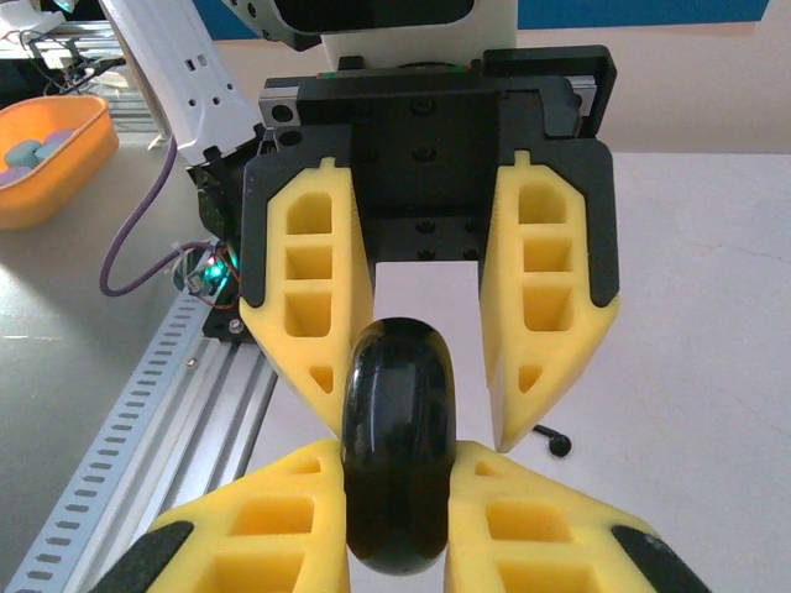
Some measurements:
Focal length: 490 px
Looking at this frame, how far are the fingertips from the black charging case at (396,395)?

0.9 in

